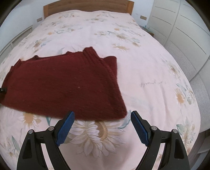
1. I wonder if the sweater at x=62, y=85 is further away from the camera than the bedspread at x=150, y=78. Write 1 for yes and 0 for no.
0
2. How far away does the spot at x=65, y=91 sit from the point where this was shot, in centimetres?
Roughly 18.3 cm.
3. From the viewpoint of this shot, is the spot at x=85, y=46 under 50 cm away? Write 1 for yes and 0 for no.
1
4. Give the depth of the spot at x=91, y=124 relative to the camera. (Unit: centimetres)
16.8 cm.
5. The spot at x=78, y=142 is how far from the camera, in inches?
About 5.6 in.
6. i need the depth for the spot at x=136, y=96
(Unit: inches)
Estimated at 8.4 in.
